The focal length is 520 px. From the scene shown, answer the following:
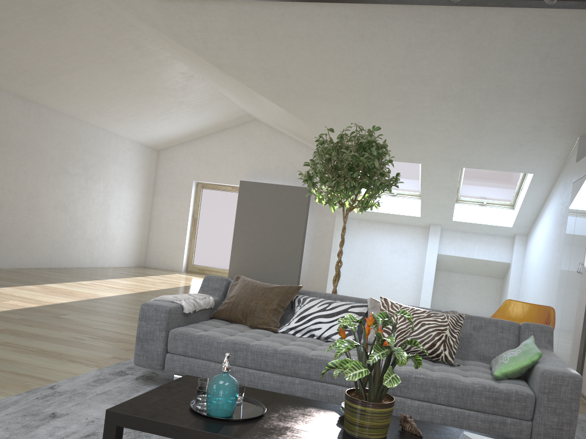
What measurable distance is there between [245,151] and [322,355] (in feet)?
31.3

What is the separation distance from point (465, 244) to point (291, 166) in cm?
421

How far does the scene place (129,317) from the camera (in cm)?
560

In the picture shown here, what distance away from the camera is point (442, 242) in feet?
32.1

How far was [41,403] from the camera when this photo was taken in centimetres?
275

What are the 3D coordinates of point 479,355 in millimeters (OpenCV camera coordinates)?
(1216, 887, 3244)

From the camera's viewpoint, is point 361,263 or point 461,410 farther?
point 361,263

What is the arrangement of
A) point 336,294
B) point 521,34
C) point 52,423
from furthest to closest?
1. point 521,34
2. point 336,294
3. point 52,423

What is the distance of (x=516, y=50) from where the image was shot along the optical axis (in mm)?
5540

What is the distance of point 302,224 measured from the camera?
1116cm

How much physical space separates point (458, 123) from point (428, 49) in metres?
1.38

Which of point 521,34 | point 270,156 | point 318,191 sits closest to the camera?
point 318,191

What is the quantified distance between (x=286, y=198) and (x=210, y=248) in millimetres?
2352

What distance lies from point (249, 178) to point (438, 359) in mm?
9294

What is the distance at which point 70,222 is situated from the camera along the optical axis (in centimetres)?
1002

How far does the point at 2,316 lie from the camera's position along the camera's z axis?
4.88 m

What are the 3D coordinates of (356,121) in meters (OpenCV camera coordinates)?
(0.90, -1.38, 7.39)

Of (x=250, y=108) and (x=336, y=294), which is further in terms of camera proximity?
(x=250, y=108)

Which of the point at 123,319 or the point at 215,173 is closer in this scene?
the point at 123,319

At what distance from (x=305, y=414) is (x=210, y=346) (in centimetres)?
112

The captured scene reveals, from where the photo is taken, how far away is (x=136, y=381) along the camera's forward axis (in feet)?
10.9

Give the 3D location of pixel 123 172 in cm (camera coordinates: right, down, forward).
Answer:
(-361, -97, 1142)

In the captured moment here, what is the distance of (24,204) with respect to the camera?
8.97 meters
